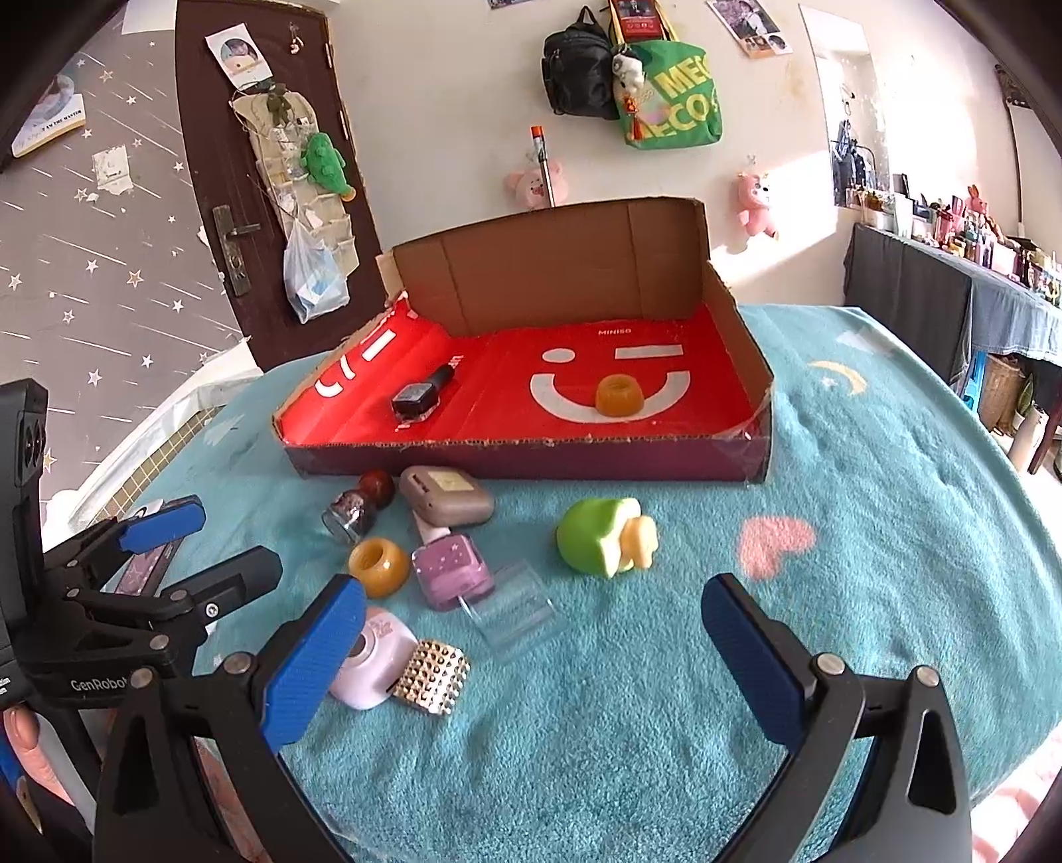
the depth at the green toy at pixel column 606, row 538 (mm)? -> Approx. 180 millimeters
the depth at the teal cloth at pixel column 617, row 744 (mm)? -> Approx. 130 millimeters
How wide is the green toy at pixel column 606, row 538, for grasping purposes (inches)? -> Approx. 1.9 inches
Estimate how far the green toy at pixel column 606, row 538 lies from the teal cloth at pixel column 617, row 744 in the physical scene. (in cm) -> Approx. 9.2 centimeters
